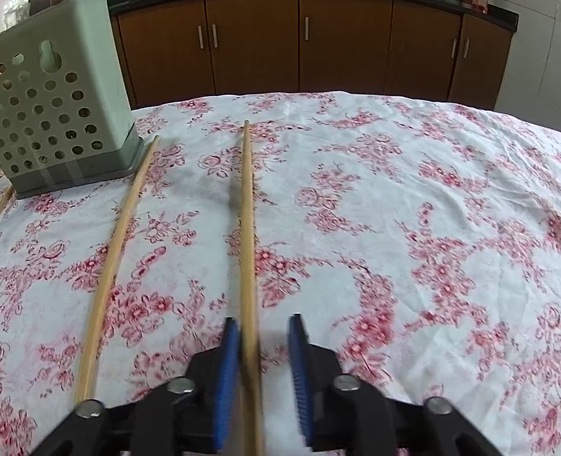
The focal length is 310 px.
Say the depth of pixel (x=379, y=103). (in inches) -> 12.3 inches
Say the depth of pixel (x=199, y=81). (in inches) -> 48.3 inches
Say the depth of pixel (x=113, y=230). (in inches) -> 6.9 inches
Say the depth of pixel (x=215, y=263). (in inches) -> 6.2 inches
Say the depth of pixel (x=497, y=72). (in inches) -> 47.5 inches
